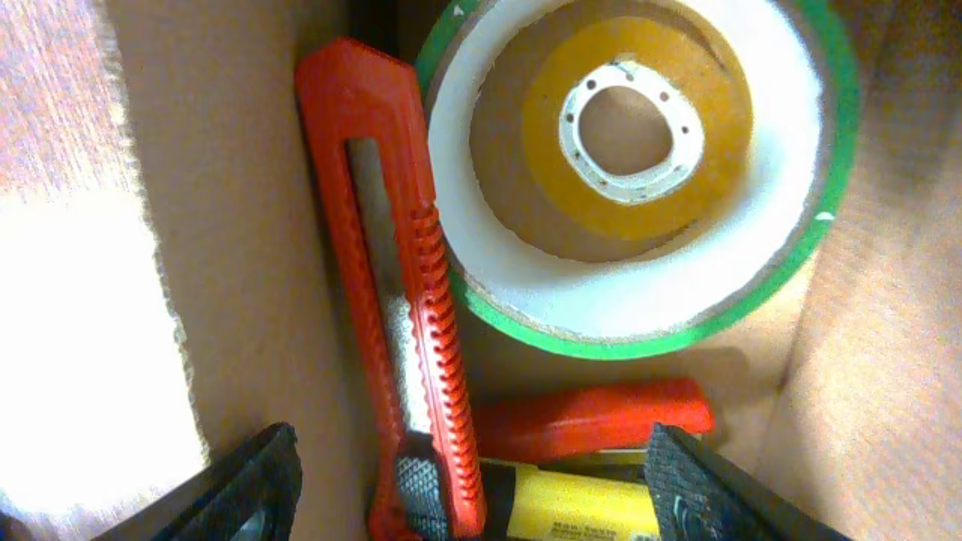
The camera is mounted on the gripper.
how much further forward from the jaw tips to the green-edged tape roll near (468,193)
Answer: That'd be 2.4 in.
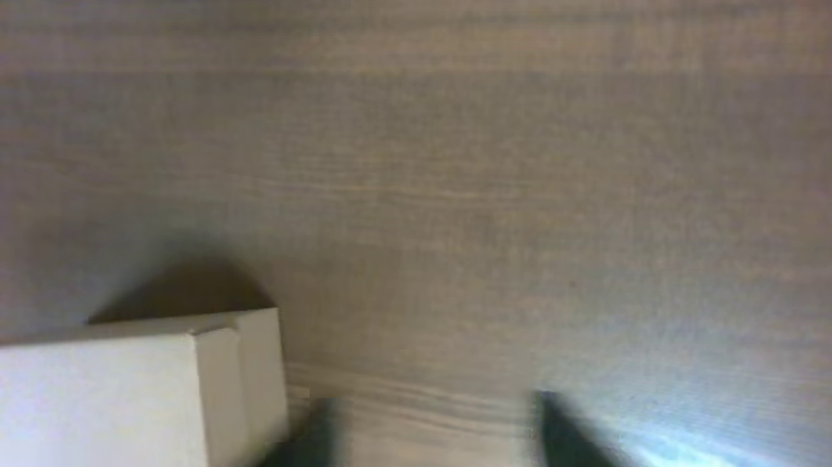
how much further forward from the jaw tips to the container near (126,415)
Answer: That'd be 5.2 in.
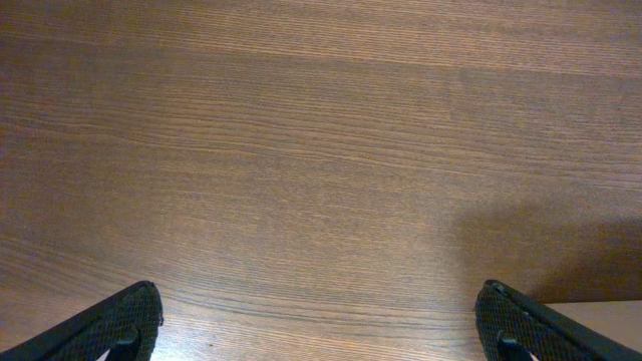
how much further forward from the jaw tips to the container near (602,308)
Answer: That'd be 5.9 in.
